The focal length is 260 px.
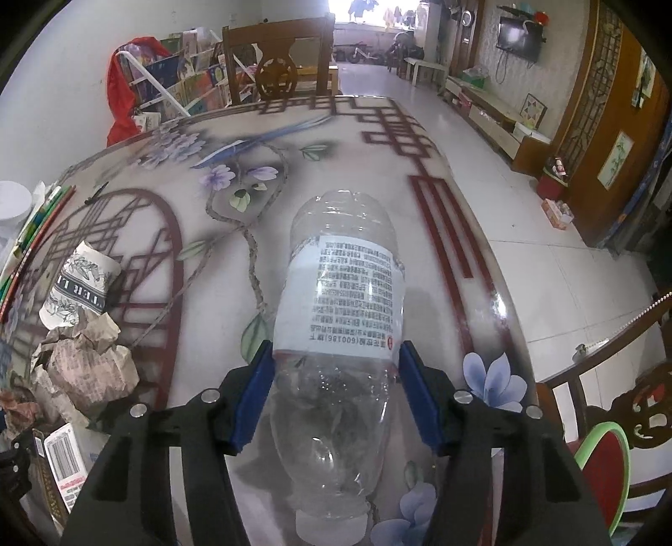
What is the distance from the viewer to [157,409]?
0.382 ft

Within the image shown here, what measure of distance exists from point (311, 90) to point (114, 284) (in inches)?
70.02

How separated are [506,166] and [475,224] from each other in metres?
2.263

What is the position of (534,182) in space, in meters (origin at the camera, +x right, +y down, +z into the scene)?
(1.728, -0.872, 1.636)

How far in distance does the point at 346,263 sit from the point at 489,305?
12.0 cm

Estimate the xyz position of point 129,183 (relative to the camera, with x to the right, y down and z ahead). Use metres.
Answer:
(-0.283, -0.136, 0.251)

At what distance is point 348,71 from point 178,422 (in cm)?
486.4

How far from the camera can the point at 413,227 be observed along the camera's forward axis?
19.7cm

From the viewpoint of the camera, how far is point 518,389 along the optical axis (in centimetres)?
12.5

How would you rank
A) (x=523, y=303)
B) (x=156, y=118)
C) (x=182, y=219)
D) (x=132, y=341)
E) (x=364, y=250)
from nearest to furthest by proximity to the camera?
(x=364, y=250) < (x=132, y=341) < (x=182, y=219) < (x=156, y=118) < (x=523, y=303)

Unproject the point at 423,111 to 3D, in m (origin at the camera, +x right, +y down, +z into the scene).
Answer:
(0.957, -1.879, 2.265)

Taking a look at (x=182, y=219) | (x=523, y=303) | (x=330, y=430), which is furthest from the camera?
(x=523, y=303)

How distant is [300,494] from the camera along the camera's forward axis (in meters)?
0.099

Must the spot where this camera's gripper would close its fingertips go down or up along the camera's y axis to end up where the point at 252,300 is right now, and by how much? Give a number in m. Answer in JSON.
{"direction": "up", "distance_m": 0.025}

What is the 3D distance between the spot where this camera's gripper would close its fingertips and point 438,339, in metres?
0.063

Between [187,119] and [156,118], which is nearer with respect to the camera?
[187,119]

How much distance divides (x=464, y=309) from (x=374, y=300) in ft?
0.306

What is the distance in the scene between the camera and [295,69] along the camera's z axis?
68.1 centimetres

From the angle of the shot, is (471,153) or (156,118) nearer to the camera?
(156,118)

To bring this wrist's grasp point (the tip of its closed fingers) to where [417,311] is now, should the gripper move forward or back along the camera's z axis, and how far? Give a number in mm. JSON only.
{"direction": "forward", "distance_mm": 28}

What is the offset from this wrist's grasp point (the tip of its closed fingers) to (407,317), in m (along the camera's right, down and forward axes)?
(0.043, -0.015, 0.025)

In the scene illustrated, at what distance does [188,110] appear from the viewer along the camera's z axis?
2.266ft

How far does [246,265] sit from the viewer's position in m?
0.175

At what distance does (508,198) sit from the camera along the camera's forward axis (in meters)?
1.455

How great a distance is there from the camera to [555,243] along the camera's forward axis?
124.8 cm

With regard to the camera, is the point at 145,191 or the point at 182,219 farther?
the point at 145,191

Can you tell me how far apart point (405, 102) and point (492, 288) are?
3.145m
